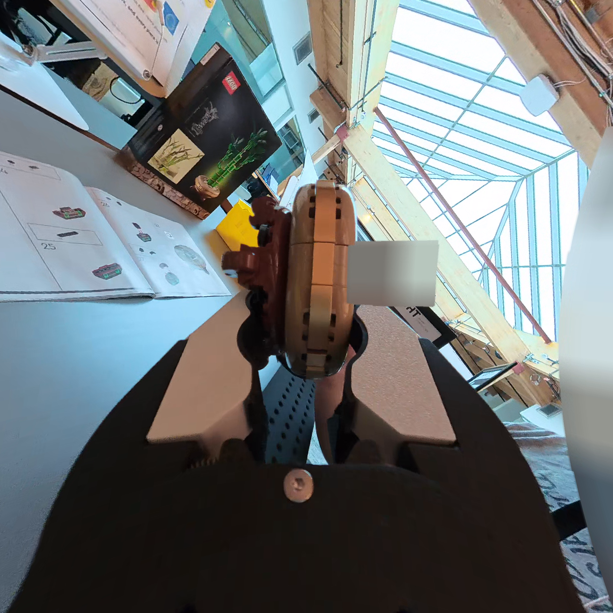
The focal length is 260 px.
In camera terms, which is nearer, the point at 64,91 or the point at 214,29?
the point at 64,91

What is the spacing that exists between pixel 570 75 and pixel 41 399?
3083mm

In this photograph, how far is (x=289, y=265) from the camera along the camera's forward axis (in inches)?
4.19

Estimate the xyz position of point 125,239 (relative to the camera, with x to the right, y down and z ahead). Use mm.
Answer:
(-233, -87, 331)

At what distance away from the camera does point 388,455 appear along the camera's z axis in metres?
0.065

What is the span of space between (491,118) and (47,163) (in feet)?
22.920

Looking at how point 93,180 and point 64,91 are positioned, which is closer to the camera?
point 93,180

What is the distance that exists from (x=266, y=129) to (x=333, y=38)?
21.288 ft

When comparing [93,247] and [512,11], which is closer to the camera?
[93,247]

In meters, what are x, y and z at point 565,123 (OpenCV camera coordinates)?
(1.971, -1.394, 1.954)

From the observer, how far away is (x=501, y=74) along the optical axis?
13.946 feet

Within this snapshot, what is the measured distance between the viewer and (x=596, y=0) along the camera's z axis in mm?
1712

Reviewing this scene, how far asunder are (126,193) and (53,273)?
25.0cm

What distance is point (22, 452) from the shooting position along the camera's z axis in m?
0.141

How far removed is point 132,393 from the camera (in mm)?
73

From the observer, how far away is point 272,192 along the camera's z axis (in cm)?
435.2

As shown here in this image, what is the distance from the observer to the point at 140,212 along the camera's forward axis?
0.408 m

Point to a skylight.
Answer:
(464,132)
